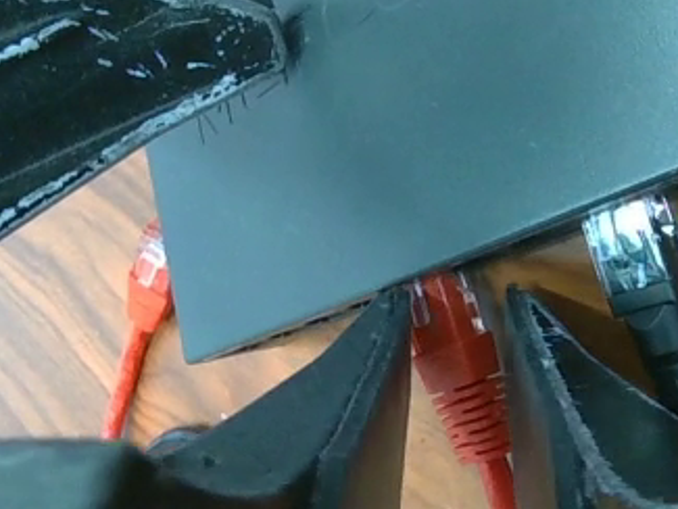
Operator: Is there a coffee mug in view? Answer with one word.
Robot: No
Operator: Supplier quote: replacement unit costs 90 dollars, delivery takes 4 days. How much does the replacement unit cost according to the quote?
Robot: The replacement unit costs 90 dollars.
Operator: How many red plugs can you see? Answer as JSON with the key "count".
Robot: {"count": 2}
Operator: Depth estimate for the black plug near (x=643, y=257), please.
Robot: Maybe 11.4 centimeters.
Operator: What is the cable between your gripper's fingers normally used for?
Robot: It is normally used to connect devices to a wired network.
